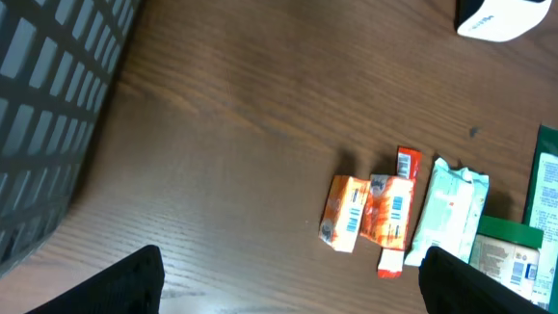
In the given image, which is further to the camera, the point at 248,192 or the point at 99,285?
the point at 248,192

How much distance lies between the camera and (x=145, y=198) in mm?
327

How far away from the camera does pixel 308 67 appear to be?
1.183 ft

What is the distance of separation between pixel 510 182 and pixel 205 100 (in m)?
0.411

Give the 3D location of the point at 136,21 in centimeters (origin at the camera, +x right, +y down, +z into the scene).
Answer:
(-14.9, -14.1, 32.7)

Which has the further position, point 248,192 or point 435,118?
point 435,118

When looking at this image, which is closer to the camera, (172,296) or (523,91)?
(172,296)

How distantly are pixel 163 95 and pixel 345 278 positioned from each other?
0.950 ft

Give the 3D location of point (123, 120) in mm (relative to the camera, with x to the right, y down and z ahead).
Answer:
(-159, -37, 324)

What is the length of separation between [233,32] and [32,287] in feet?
1.067

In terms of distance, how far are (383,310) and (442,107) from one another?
264mm

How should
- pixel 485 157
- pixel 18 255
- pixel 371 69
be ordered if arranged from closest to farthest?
pixel 18 255
pixel 371 69
pixel 485 157

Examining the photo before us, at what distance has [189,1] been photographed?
13.26 inches

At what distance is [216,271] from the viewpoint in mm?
339

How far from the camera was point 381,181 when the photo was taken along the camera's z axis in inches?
13.49

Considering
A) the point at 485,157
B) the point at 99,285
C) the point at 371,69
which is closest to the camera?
the point at 99,285

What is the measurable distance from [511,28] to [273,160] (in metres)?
0.339

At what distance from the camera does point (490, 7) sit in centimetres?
34.6

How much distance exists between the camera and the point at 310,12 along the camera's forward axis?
362 millimetres

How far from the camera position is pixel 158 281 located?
95 millimetres

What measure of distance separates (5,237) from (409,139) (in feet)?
1.256

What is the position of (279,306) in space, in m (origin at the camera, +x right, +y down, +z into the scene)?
(0.000, 0.167, 0.351)

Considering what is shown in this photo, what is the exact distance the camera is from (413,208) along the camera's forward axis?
383 millimetres
